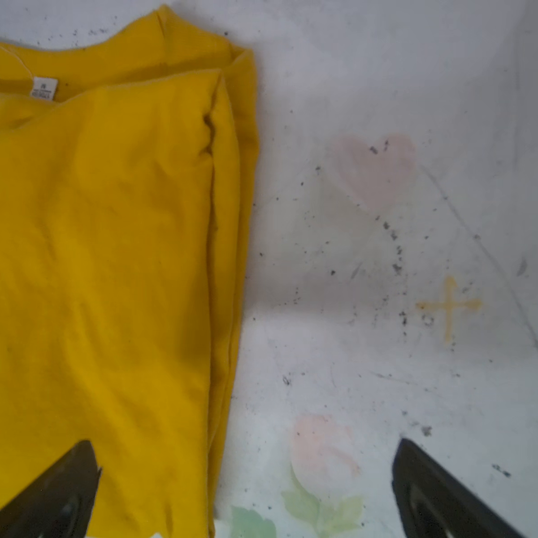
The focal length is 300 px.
1. Based on the hand-eye camera, up or down to aim at the yellow t-shirt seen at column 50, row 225?
up
